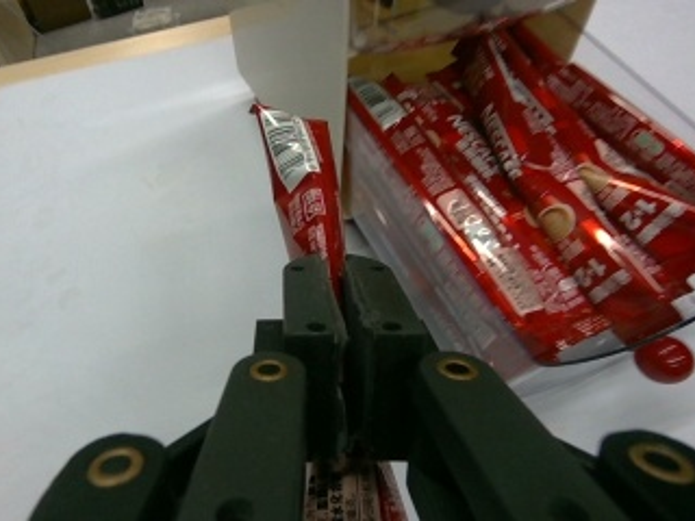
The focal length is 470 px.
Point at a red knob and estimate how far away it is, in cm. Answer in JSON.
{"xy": [663, 359], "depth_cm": 16.3}
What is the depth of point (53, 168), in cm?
30.4
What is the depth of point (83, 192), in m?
0.29
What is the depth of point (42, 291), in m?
0.24
